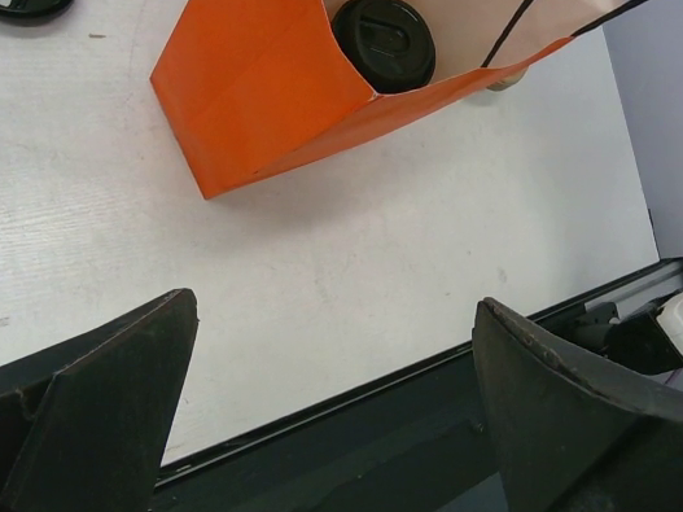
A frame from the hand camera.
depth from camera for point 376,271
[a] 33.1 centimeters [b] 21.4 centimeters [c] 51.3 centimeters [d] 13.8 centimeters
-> [c] 51.3 centimeters
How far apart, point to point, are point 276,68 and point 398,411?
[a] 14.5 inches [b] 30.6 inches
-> [a] 14.5 inches
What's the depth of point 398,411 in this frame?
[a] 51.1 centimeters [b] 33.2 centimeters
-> [a] 51.1 centimeters
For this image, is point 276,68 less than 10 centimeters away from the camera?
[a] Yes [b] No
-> [b] No
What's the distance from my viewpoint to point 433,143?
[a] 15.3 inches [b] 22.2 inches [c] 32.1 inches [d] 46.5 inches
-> [b] 22.2 inches
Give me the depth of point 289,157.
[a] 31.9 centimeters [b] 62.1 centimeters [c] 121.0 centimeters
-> [a] 31.9 centimeters
